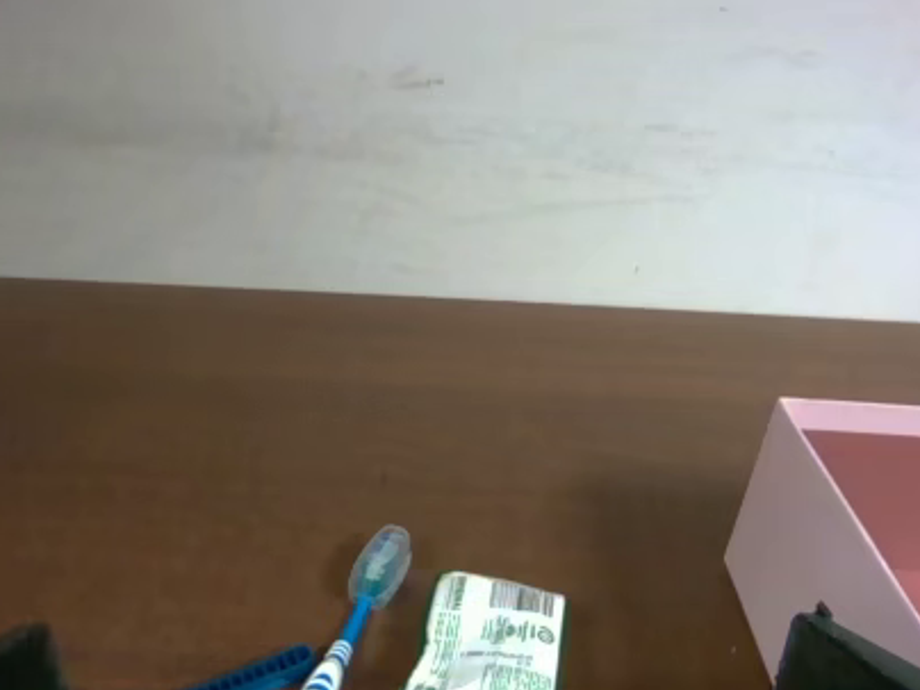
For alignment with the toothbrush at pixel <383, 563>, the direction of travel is left.
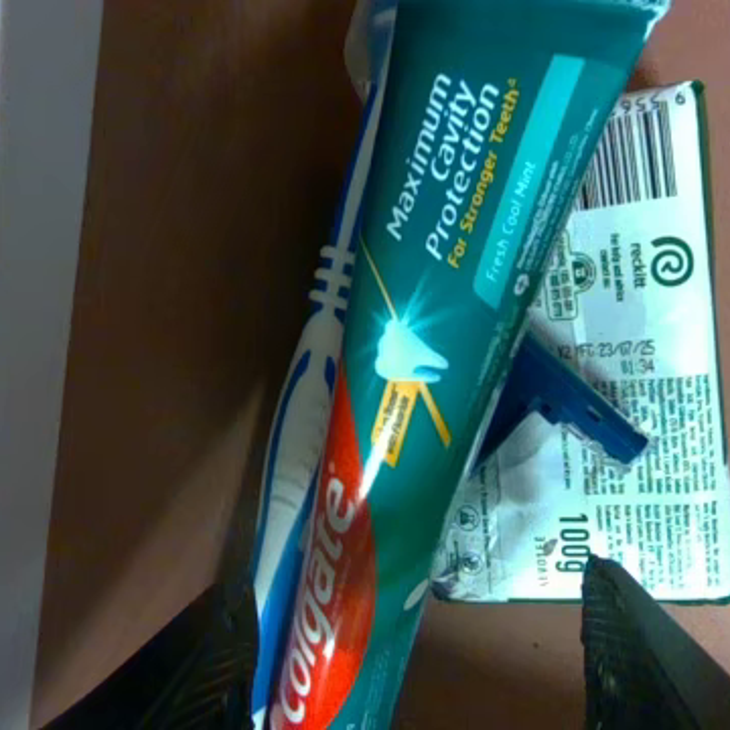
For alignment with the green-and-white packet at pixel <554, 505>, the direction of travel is right.
